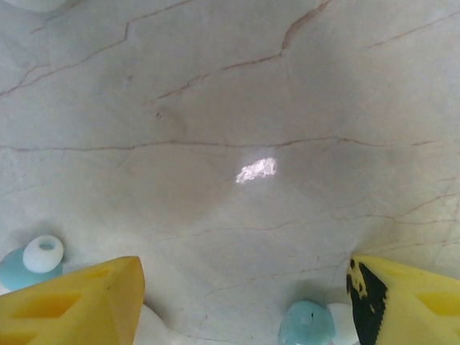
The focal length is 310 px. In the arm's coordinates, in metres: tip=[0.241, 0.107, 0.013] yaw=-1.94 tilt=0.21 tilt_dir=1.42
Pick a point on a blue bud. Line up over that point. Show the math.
Blue bud: at (307, 325)
Where the gripper would land: (248, 258)
Error right in the picture ≈ 0.019 m
Error up in the picture ≈ -0.017 m
Picture right, in the arm's axes = (cos(yaw), sin(yaw)) = (cos(-1.94), sin(-1.94)) = (-0.361, -0.933)
Picture up, in the arm's axes = (-sin(yaw), cos(yaw)) = (0.933, -0.361)
Move = error right × picture right + error up × picture up = 0.019 × (-0.361, -0.933) + (-0.017) × (0.933, -0.361) = (-0.023, -0.012) m
New position = tip + move = (0.241, 0.107) + (-0.023, -0.012) = (0.218, 0.095) m
Length of the move = √((-0.023)² + (-0.012)²) = 0.026 m
Lined up before the move (within 0.02 m)? 0.026 ≥ 0.02, so no
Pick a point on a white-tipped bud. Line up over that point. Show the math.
White-tipped bud: at (33, 261)
Where the gripper would land: (248, 258)
Error right in the picture ≈ -0.072 m
Error up in the picture ≈ -0.006 m
Picture right, in the arm's axes = (cos(yaw), sin(yaw)) = (cos(-1.94), sin(-1.94)) = (-0.361, -0.933)
Picture up, in the arm's axes = (-sin(yaw), cos(yaw)) = (0.933, -0.361)
Move = error right × picture right + error up × picture up = -0.072 × (-0.361, -0.933) + (-0.006) × (0.933, -0.361) = (0.020, 0.069) m
New position = tip + move = (0.241, 0.107) + (0.020, 0.069) = (0.261, 0.176) m
Length of the move = √(0.020² + 0.069²) = 0.072 m
Lined up before the move (within 0.02 m)? 0.072 ≥ 0.02, so no
